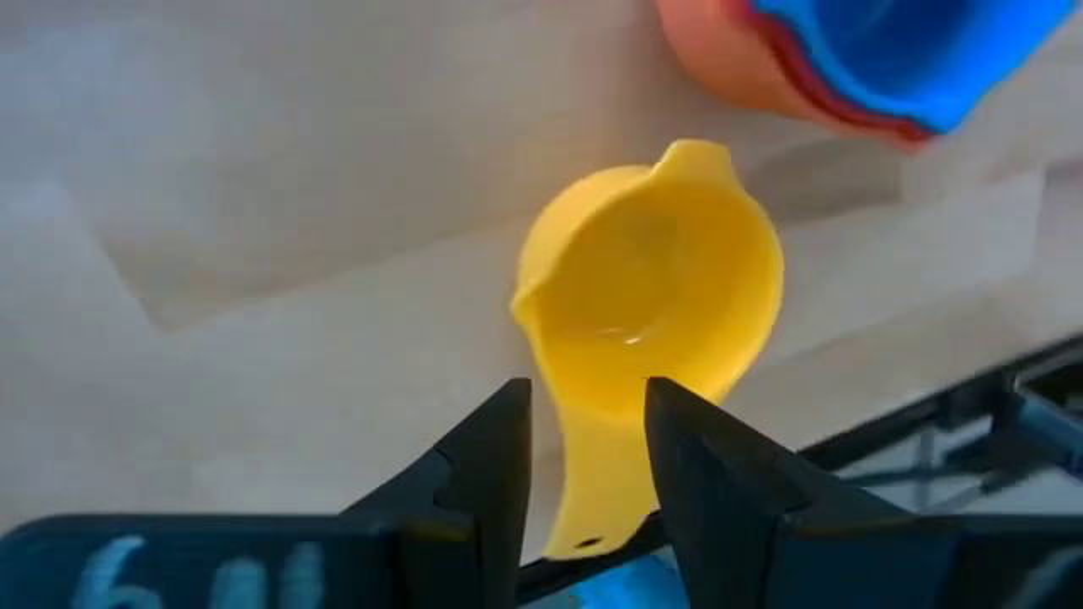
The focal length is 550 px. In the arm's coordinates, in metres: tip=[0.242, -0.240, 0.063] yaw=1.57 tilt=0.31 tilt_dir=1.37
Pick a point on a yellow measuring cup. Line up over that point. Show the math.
Yellow measuring cup: pixel (648, 298)
Going straight down, the gripper lands at: (509, 282)
Offset right in the picture ≈ 0.043 m
Offset up in the picture ≈ -0.006 m
Picture right, in the arm's axes = (cos(yaw), sin(yaw)) = (cos(1.57), sin(1.57)) = (0.001, 1.000)
Picture up, in the arm's axes = (-sin(yaw), cos(yaw)) = (-1.000, 0.001)
Move = offset right * picture right + offset up * picture up = 0.043 * (0.001, 1.000) + (-0.006) * (-1.000, 0.001) = (0.006, 0.043) m
New position = tip + move = (0.242, -0.240) + (0.006, 0.043) = (0.248, -0.197) m
Distance to move = sqrt(0.006^2 + 0.043^2) = 0.043 m
Already lined up (within 0.02 m)? 0.043 >= 0.02, so no
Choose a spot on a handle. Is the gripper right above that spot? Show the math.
Handle: pixel (611, 498)
Going straight down, the gripper lands at: (509, 282)
Offset right in the picture ≈ 0.022 m
Offset up in the picture ≈ -0.062 m
Picture right, in the arm's axes = (cos(yaw), sin(yaw)) = (cos(1.57), sin(1.57)) = (0.001, 1.000)
Picture up, in the arm's axes = (-sin(yaw), cos(yaw)) = (-1.000, 0.001)
Move = offset right * picture right + offset up * picture up = 0.022 * (0.001, 1.000) + (-0.062) * (-1.000, 0.001) = (0.062, 0.022) m
New position = tip + move = (0.242, -0.240) + (0.062, 0.022) = (0.304, -0.218) m
Distance to move = sqrt(0.062^2 + 0.022^2) = 0.066 m
Lined up (within 0.02 m)? 0.066 >= 0.02, so no
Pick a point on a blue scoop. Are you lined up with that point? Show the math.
Blue scoop: pixel (911, 56)
Going straight down, the gripper lands at: (509, 282)
Offset right in the picture ≈ 0.088 m
Offset up in the picture ≈ 0.064 m
Picture right, in the arm's axes = (cos(yaw), sin(yaw)) = (cos(1.57), sin(1.57)) = (0.001, 1.000)
Picture up, in the arm's axes = (-sin(yaw), cos(yaw)) = (-1.000, 0.001)
Move = offset right * picture right + offset up * picture up = 0.088 * (0.001, 1.000) + 0.064 * (-1.000, 0.001) = (-0.064, 0.088) m
New position = tip + move = (0.242, -0.240) + (-0.064, 0.088) = (0.178, -0.152) m
Distance to move = sqrt((-0.064)^2 + 0.088^2) = 0.109 m
Lined up (within 0.02 m)? 0.109 >= 0.02, so no
